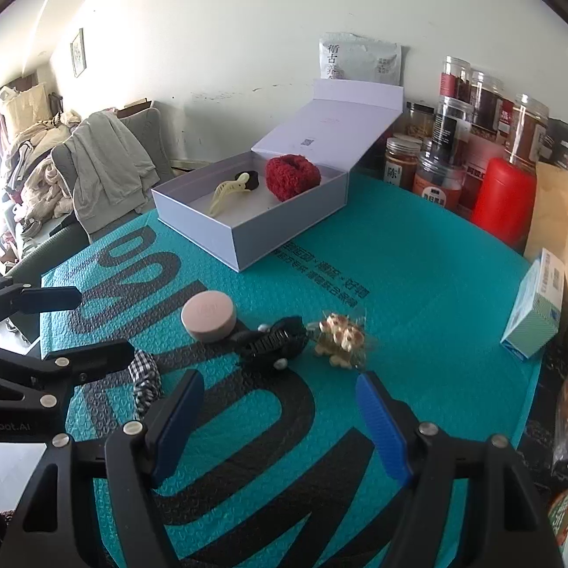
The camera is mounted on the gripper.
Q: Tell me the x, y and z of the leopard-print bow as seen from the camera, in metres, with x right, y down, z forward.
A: (0.047, 0.029, 0.199)
